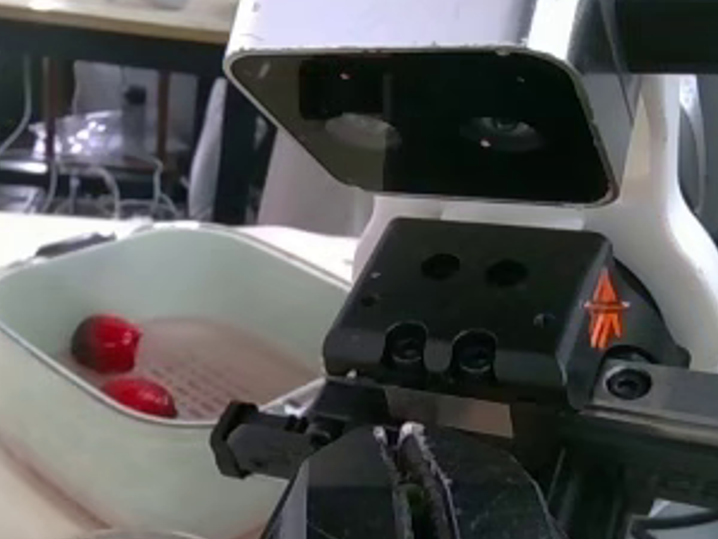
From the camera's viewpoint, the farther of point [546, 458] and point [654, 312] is point [654, 312].
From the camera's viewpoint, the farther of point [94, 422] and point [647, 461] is point [94, 422].
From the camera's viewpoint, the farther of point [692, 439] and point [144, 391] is point [144, 391].
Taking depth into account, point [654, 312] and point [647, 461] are 37 mm apart.
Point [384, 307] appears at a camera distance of 137 mm.
